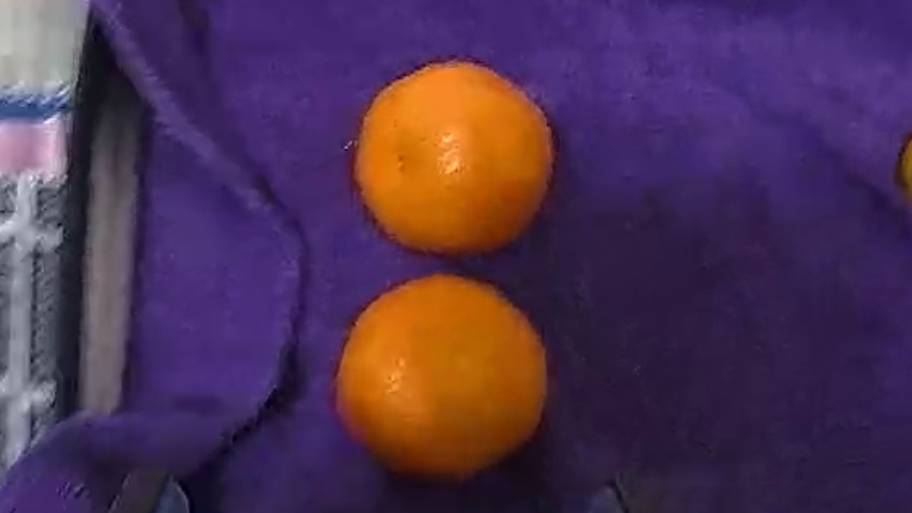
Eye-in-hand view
**Question:** Is the large orange located at (447, 368) small enough across to fit a 90 mm opening? Answer yes or no.
**Answer:** Yes.

**Question:** Looking at this photo, what's the depth of the purple towel located at (760, 332)?
**Answer:** About 240 mm.

**Question:** What depth would a depth sensor at the camera report for the large orange located at (447, 368)?
**Answer:** About 188 mm.

